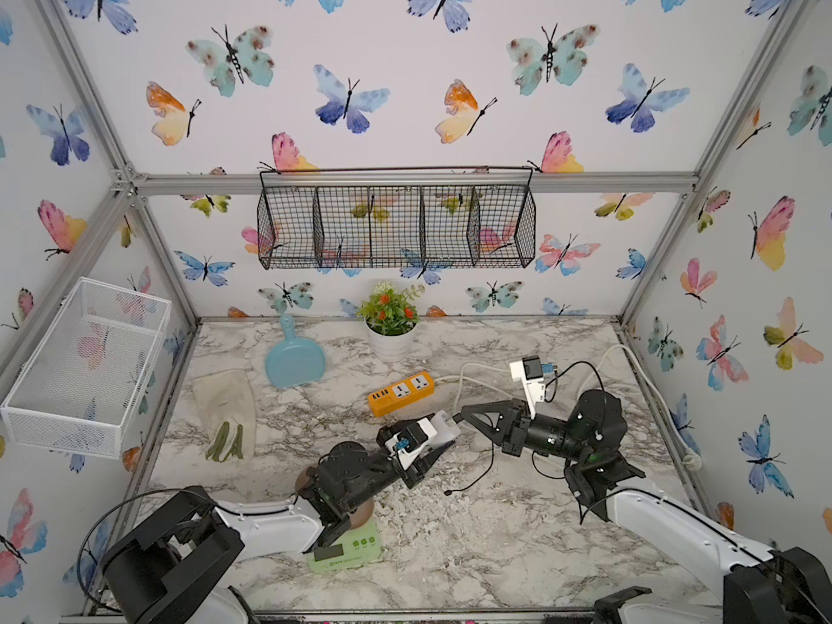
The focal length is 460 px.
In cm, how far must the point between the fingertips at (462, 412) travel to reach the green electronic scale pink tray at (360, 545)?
32.5
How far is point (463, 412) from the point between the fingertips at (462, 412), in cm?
0.4
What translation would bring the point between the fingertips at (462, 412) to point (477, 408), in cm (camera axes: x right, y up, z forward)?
2.3, 0.8, -1.4
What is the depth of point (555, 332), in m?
1.21
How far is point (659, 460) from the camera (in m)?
0.97
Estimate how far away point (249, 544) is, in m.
0.50
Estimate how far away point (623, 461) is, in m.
0.66
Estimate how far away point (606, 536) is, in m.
0.87
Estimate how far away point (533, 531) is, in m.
0.88
